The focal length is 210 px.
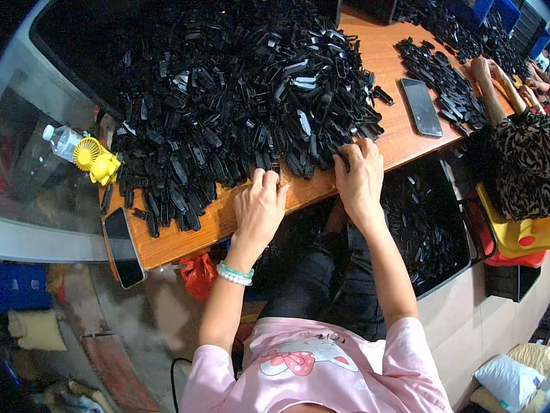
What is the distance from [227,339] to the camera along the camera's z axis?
30.4 centimetres

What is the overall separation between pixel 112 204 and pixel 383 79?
28.05 inches

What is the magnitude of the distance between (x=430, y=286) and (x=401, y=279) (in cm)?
53.6

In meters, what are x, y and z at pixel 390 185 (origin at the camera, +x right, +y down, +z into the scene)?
(0.444, -0.082, 0.724)

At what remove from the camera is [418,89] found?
36.7 centimetres

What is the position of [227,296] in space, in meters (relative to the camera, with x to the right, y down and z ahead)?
(-0.075, 0.140, 0.302)

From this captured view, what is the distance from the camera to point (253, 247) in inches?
12.10

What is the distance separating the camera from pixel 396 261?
28.1cm

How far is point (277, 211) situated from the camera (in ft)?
1.037

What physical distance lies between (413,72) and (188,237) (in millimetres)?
652

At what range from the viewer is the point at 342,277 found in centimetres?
44.6

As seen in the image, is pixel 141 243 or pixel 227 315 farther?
pixel 141 243

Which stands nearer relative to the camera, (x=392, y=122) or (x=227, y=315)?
(x=227, y=315)

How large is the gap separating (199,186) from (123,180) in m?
0.222

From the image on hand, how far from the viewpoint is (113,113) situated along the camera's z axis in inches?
14.07

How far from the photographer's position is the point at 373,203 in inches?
10.92

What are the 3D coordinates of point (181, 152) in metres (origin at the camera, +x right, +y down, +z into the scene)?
(-0.166, -0.094, 0.341)

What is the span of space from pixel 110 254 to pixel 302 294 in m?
0.472

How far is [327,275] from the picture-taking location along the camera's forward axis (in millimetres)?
465

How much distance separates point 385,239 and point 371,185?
0.276 ft
